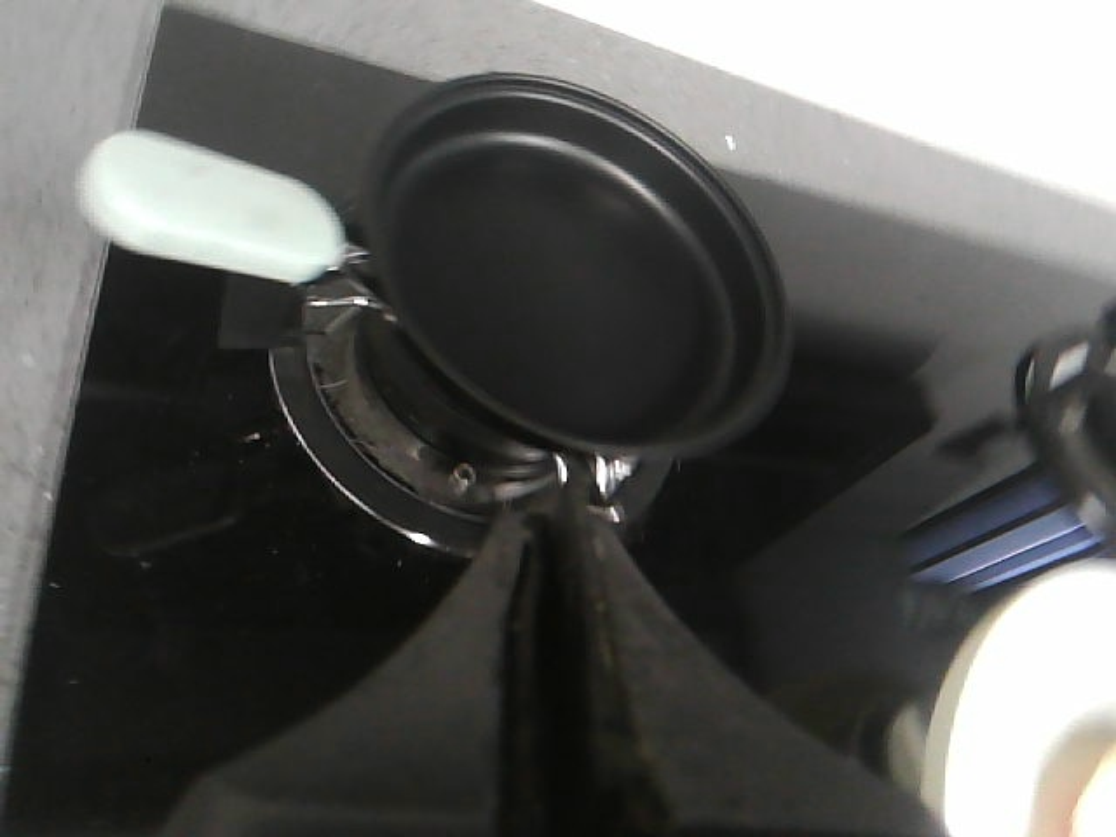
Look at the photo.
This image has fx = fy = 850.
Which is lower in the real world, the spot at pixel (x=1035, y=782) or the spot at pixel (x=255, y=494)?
It's the spot at pixel (x=255, y=494).
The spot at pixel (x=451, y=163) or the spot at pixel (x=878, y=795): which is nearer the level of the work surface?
The spot at pixel (x=451, y=163) is lower.
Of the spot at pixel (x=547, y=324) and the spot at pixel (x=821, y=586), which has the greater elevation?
It's the spot at pixel (x=547, y=324).
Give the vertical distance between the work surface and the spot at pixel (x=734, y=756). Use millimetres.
Its height is 229 mm.
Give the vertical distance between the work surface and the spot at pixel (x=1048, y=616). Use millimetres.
Its height is 75 mm.
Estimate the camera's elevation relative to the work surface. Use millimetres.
The camera is at 285 mm.
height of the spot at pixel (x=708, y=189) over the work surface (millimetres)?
It's 85 mm up.
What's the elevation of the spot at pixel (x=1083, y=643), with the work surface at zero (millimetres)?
It's 71 mm up.
